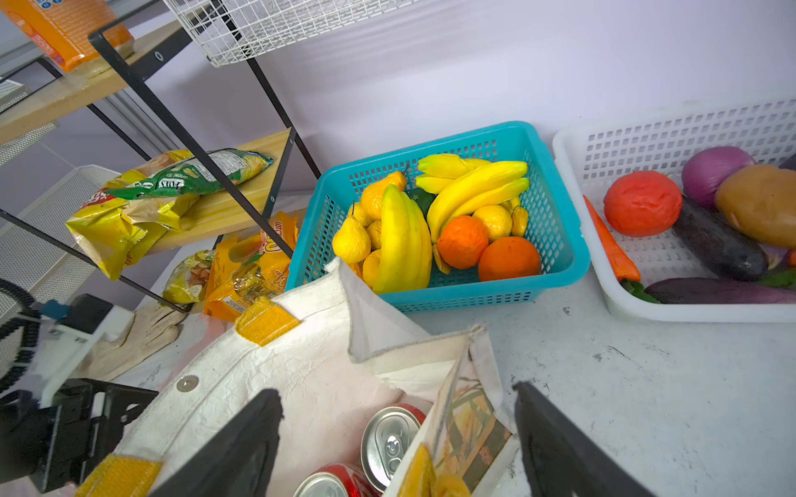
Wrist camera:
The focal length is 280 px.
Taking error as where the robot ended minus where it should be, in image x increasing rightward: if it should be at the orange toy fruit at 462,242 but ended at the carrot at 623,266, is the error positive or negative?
positive
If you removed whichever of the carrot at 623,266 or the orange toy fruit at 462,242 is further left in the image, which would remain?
the carrot
